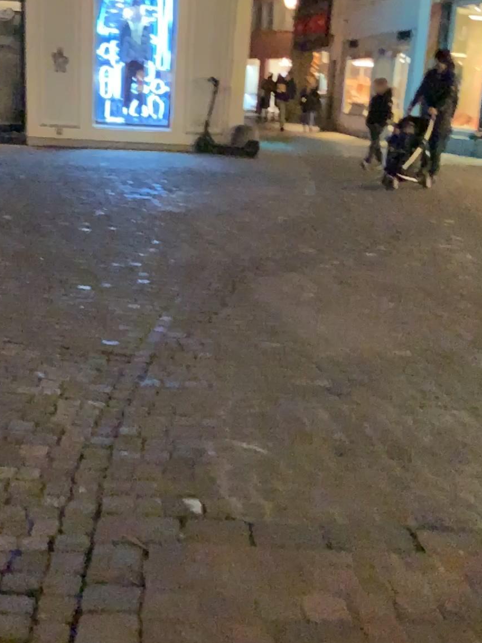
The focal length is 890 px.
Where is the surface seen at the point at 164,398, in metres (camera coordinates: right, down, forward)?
(-0.31, 0.32, 3.62)

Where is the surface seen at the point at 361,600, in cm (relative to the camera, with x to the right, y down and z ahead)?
(31, 71, 227)

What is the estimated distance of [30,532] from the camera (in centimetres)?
250

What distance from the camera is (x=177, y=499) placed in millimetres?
2768

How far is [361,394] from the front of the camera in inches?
148

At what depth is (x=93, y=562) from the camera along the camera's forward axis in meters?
2.38

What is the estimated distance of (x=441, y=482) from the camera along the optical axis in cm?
298

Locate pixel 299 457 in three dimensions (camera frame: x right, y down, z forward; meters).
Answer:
(0.20, 0.48, 3.12)

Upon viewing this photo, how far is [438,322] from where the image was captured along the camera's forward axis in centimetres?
489

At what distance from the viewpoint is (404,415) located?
3.56m

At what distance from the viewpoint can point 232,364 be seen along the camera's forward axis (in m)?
4.08

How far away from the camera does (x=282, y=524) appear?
264 centimetres
